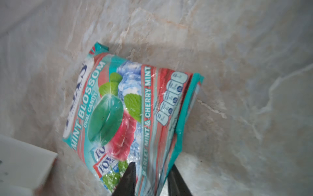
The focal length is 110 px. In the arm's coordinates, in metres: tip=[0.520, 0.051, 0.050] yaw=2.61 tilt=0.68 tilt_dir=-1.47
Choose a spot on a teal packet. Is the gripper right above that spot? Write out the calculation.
Teal packet: at (129, 115)
Where the gripper would land: (149, 168)
Gap right in the picture ~ -0.020 m
Gap up in the picture ~ 0.043 m
Picture right, in the arm's axes = (cos(yaw), sin(yaw)) = (cos(2.61), sin(2.61)) = (-0.862, 0.507)
Picture up, in the arm's axes = (-sin(yaw), cos(yaw)) = (-0.507, -0.862)
Move = gap right * picture right + gap up * picture up = -0.020 * (-0.862, 0.507) + 0.043 * (-0.507, -0.862) = (-0.005, -0.047) m
Target = tip + move = (0.520, 0.051) + (-0.005, -0.047) = (0.515, 0.004) m
Length of the move = sqrt((-0.005)**2 + (-0.047)**2) = 0.047 m
Lined up (within 0.02 m)? 0.047 >= 0.02, so no
